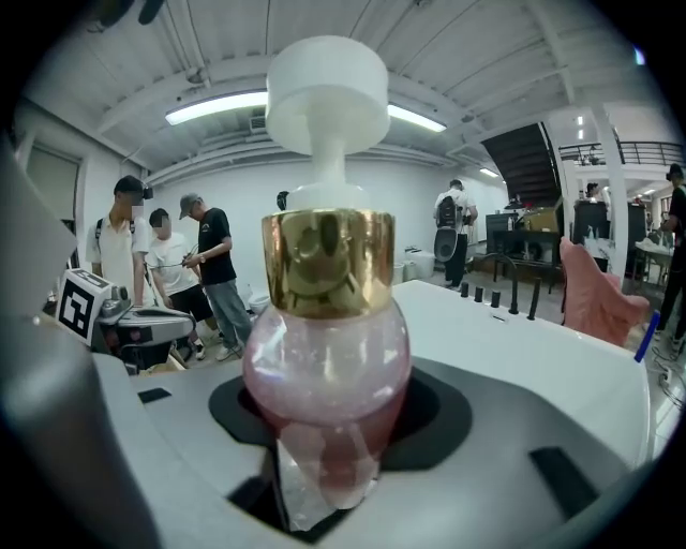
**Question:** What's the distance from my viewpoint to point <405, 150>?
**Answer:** 2.62 m

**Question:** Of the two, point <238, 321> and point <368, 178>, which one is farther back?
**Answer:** Point <368, 178>

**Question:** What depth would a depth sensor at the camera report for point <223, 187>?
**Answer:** 2.17 m

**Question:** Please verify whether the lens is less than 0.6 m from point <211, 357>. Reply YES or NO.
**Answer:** NO

